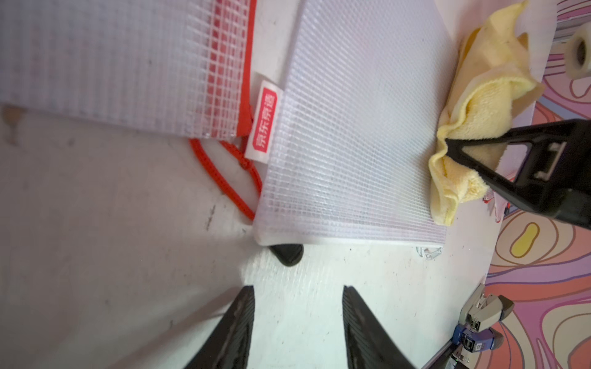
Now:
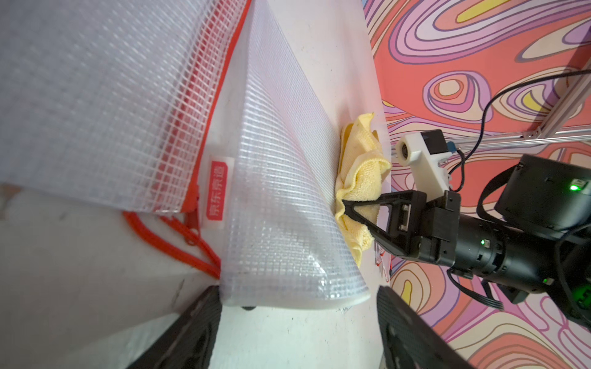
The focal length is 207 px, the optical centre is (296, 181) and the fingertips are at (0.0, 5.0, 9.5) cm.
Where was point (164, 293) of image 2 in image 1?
[195, 216]
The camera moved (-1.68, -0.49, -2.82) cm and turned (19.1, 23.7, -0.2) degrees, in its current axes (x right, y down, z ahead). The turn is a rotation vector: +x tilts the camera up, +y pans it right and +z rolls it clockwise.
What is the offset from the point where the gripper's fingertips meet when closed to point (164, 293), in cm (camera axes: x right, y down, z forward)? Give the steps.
Same point in image 1: (195, 216)
Lens distortion: small
Corrected for the turn = (195, 216) rotated by (-19.1, -23.7, 0.2) degrees = (17, 330)
Shift in x = 17 − 164 = -147 px
Pixels from centre = 17 − 296 = -279 px
Depth = (focal length × move right − pixels from centre × move ahead) ÷ shift = (207 × (-1.68) − (-279) × (-2.82)) ÷ (-147) = (-347.76 − 786.78) ÷ (-147) = -1134.54 ÷ (-147) = 7.7 cm
Right of the camera ≈ -5.0 cm
Down from the camera ≈ 3.9 cm
From the fingertips = (right, down, depth) − fingertips = (-5.0, 3.9, 7.7) − (0.0, 5.0, 9.5) = (-5.0, -1.1, -1.8) cm
Between the fingers? no
